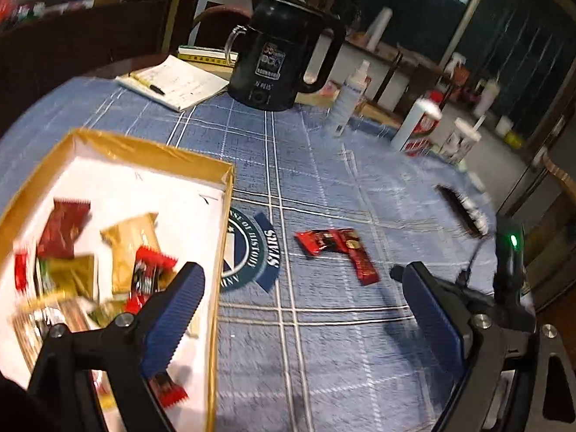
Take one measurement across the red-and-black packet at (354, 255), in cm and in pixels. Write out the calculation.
Actual span ~ 8.0 cm
Endpoints: (341, 228), (369, 284)
Apparent span = sqrt((369 - 341)**2 + (284 - 228)**2) = 63 px
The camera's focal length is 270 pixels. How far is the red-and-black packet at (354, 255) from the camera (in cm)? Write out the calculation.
Depth = focal length * actual span / apparent span = 270 * 8.0 / 63 = 34.3 cm
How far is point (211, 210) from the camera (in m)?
0.29
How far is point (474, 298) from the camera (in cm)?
18.4
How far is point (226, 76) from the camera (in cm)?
62.6
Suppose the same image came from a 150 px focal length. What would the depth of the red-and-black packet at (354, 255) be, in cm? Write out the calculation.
Depth = focal length * actual span / apparent span = 150 * 8.0 / 63 = 19.0 cm
